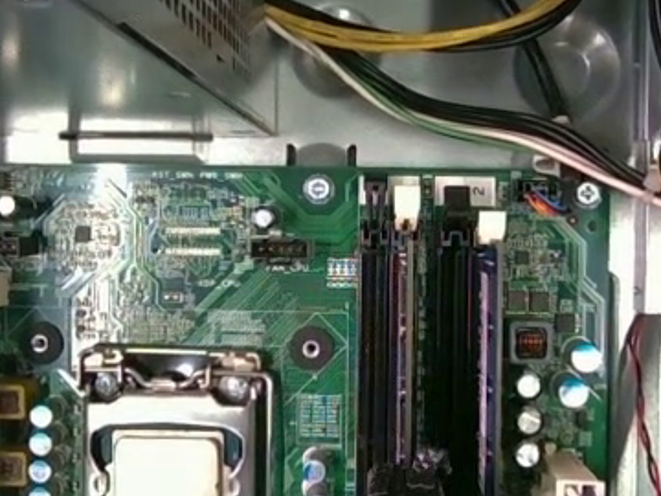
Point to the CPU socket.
(169, 478)
